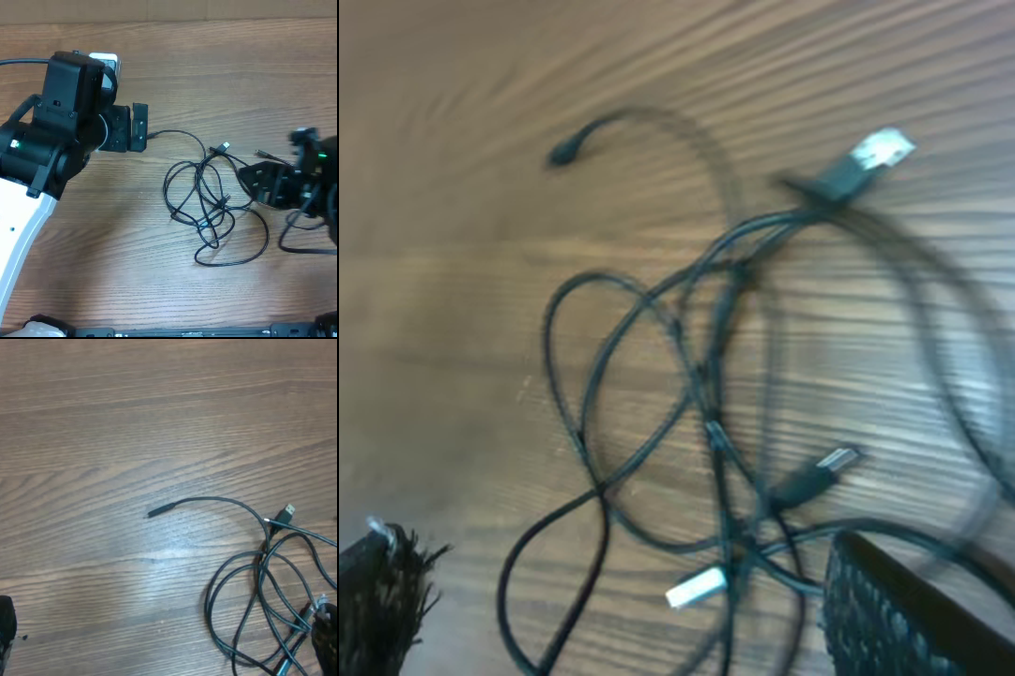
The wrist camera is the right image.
Do we move right or left to line up with the silver-tipped plug at [692, 592]?
Options: left | right
right
Compute the depth of the silver-tipped plug at [692, 592] in camera coordinates.
Options: 142 mm | 275 mm | 73 mm
275 mm
In the gripper's own coordinates, how far up or down is the silver-tipped plug at [692, 592] from its approach axis?
Options: 149 mm down | 149 mm up
149 mm down
